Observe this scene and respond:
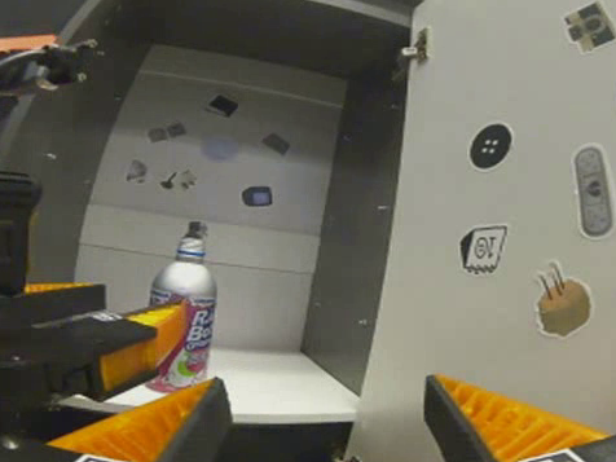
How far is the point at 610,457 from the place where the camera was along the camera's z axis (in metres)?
0.059

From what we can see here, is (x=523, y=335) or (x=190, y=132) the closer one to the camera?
(x=523, y=335)

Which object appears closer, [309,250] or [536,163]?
[536,163]

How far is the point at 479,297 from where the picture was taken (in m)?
0.264

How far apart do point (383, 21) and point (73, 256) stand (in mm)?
579

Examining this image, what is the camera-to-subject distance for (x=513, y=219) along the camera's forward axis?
24.6 cm

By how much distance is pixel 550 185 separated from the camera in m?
0.217

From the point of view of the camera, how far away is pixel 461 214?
0.994 feet

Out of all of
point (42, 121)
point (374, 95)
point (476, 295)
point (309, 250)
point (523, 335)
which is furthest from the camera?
point (309, 250)

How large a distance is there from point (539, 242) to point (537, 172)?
51mm

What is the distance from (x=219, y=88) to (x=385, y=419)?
2.081 ft

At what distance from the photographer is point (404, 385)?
1.077 ft

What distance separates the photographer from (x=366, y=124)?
578 millimetres

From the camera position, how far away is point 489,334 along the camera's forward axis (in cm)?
24.6

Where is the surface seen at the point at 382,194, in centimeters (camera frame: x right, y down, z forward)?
(8.7, -4.8, 47.2)

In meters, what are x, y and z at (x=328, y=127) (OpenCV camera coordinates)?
(0.036, -0.215, 0.730)

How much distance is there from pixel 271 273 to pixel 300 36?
0.434 metres

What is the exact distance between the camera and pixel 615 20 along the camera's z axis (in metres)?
0.164

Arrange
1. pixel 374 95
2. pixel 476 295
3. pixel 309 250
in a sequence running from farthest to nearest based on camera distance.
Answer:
pixel 309 250, pixel 374 95, pixel 476 295

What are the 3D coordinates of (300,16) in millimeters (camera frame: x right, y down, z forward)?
(-13, -341, 504)

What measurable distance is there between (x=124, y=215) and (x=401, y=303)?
1.498 ft

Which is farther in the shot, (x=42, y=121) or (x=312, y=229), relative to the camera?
(x=312, y=229)

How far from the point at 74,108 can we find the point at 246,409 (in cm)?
42.3
